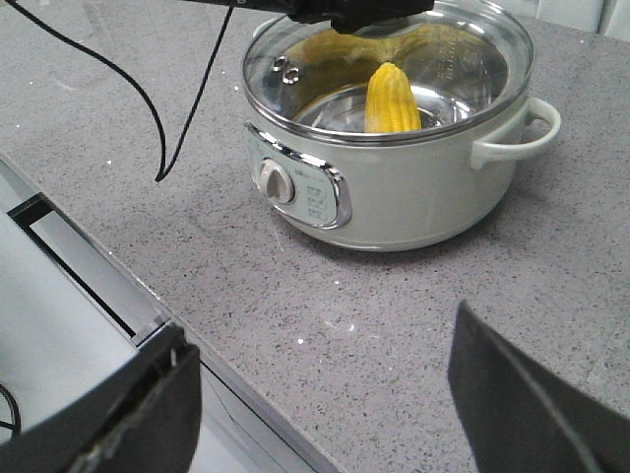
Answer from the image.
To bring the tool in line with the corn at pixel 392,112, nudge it right.
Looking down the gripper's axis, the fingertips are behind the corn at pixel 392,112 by 33.0 cm.
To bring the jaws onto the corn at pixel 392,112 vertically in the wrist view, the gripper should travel 1.4 cm up.
